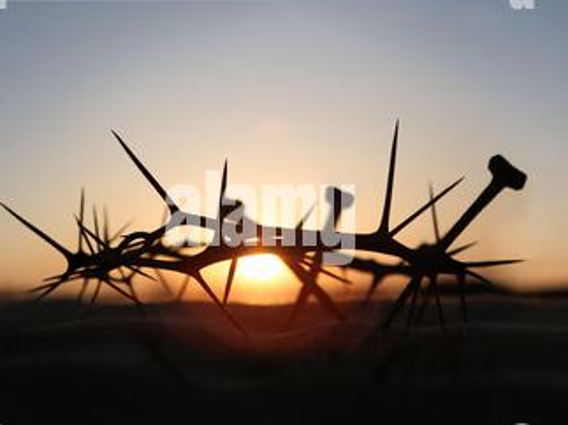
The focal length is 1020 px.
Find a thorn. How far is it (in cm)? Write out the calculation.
Pixel: (389, 183)
Opposite edges: (382, 232), (398, 120)
Apparent size = sqrt((398 - 382)^2 + (232 - 120)^2) = 113 px
Real size ≈ 5.3 cm
Distance from the camera = focal length * real size / apparent size = 1020 * 5.3 / 113 = 47.8 cm
